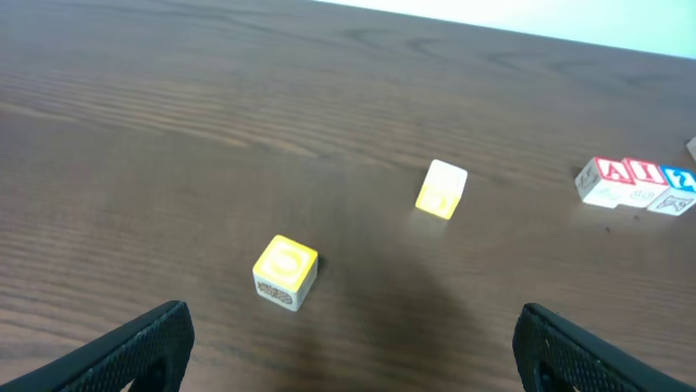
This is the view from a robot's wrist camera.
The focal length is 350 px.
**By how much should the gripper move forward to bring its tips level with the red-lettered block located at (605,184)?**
Roughly 20.3 cm ahead of the tips.

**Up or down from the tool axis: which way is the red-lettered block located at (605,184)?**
In the gripper's frame, the vertical direction toward the red-lettered block located at (605,184) is down.

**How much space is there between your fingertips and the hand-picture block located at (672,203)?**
Around 35.9 cm to the hand-picture block located at (672,203).

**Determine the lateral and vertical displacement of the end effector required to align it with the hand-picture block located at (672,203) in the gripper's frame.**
Aligning the claw with the hand-picture block located at (672,203) in the gripper frame takes 28.5 cm right and 6.9 cm down.

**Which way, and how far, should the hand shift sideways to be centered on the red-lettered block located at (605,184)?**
Around 21.8 cm right.

